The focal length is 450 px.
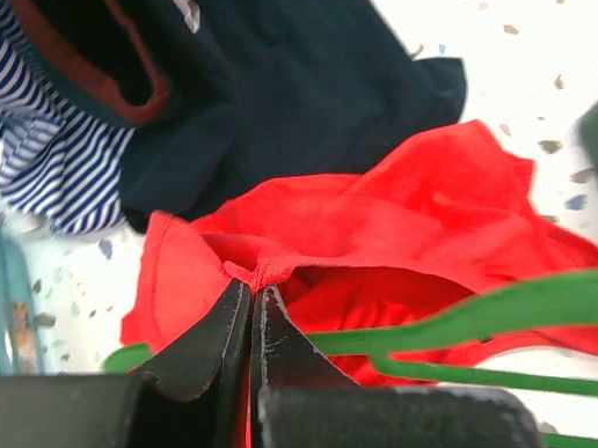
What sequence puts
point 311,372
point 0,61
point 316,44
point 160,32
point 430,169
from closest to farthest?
point 311,372 < point 160,32 < point 0,61 < point 430,169 < point 316,44

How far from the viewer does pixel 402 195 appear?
39.0cm

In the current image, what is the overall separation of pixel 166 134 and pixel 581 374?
1.275ft

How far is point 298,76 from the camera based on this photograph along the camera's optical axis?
420 millimetres

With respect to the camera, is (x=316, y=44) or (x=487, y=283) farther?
(x=316, y=44)

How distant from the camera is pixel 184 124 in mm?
333

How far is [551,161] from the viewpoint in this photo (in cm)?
42.2

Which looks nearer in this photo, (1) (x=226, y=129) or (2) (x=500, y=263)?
(1) (x=226, y=129)

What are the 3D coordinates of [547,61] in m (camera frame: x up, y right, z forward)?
(0.159, 0.243, 0.445)

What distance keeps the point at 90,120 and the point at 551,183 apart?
432 millimetres

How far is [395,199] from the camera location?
1.267 feet

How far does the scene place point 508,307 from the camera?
14.9cm

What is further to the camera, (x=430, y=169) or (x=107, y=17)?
(x=430, y=169)

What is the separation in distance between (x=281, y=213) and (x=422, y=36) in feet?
0.816

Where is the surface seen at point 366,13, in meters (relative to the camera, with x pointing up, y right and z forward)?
(0.200, 0.064, 0.425)

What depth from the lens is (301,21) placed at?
0.428m

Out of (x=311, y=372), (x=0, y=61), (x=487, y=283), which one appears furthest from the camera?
(x=487, y=283)

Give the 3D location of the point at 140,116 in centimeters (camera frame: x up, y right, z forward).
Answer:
(6.8, -9.9, 27.7)

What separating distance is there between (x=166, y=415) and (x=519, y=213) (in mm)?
388

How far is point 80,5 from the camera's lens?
0.830 feet

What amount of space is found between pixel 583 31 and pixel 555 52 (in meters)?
0.036

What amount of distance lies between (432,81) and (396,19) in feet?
0.348

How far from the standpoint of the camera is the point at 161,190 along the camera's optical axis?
35.1cm
